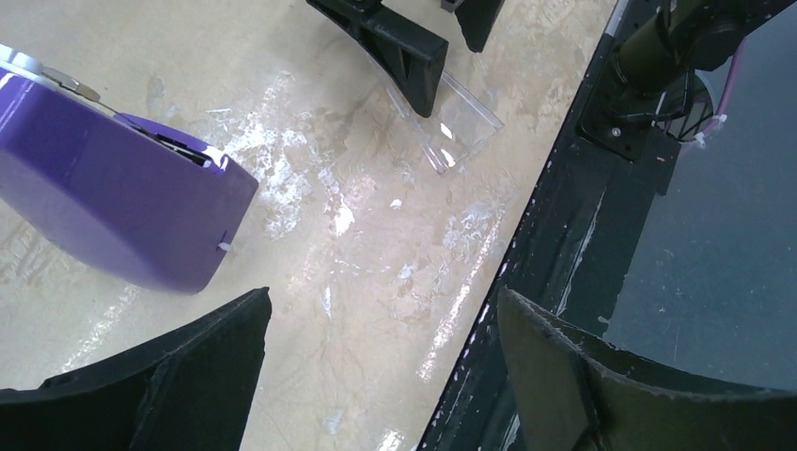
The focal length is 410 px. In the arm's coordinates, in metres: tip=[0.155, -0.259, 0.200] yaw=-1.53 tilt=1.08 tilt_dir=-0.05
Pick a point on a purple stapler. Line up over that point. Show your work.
Purple stapler: at (131, 193)
Going straight down, the gripper lands at: (353, 310)
Error right in the picture ≈ -0.115 m
Error up in the picture ≈ 0.049 m
Picture right, in the arm's axes = (cos(yaw), sin(yaw)) = (cos(-1.53), sin(-1.53)) = (0.041, -0.999)
Picture up, in the arm's axes = (-sin(yaw), cos(yaw)) = (0.999, 0.041)
Move = error right · picture right + error up · picture up = -0.115 · (0.041, -0.999) + 0.049 · (0.999, 0.041) = (0.044, 0.117) m
Target = tip + move = (0.155, -0.259) + (0.044, 0.117) = (0.199, -0.142) m
Distance to move = √(0.044² + 0.117²) = 0.125 m
Lined up already (within 0.02 m)? 0.125 ≥ 0.02, so no
